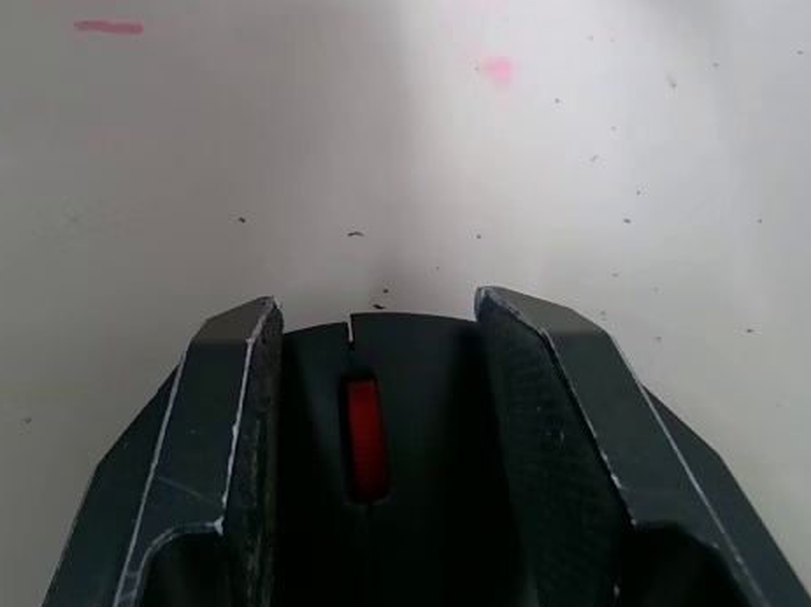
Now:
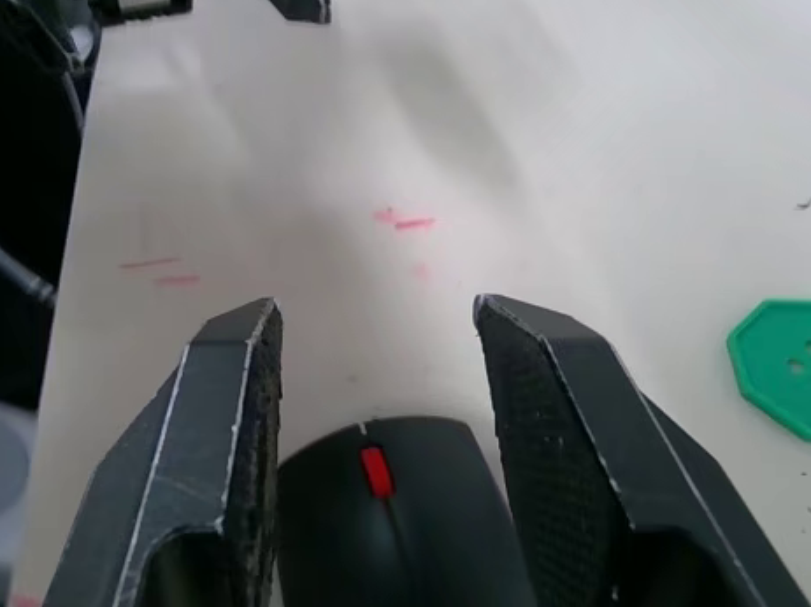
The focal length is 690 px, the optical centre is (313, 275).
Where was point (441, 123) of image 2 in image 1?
out of view
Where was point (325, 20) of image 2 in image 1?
out of view
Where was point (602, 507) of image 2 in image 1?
on the gripper
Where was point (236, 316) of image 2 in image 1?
on the gripper
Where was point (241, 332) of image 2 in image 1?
on the gripper
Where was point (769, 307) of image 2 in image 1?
out of view
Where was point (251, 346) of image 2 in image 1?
on the gripper
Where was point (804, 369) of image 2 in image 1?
out of view
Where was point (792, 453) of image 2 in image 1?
out of view
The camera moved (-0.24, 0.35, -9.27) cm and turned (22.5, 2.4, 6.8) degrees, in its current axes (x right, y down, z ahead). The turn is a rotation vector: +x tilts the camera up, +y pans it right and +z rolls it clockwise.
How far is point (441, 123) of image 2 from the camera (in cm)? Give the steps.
Same point in image 1: out of view, so can't triangulate
Depth ≈ 28.4 cm
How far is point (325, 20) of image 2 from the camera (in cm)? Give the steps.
Same point in image 1: out of view, so can't triangulate
Depth ≈ 20.6 cm
